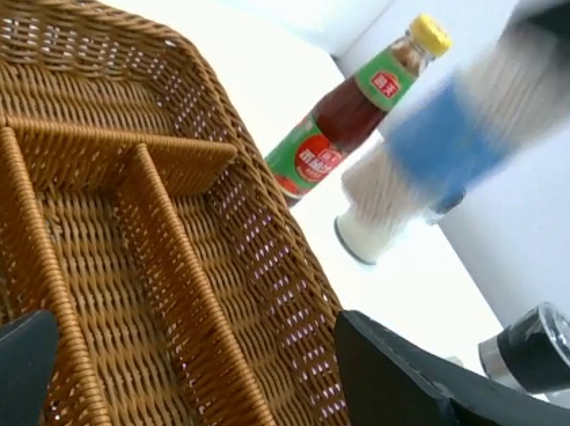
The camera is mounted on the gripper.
> Report fingertip-to-sauce bottle range.
A: 504 millimetres B: 203 millimetres C: 320 millimetres
C
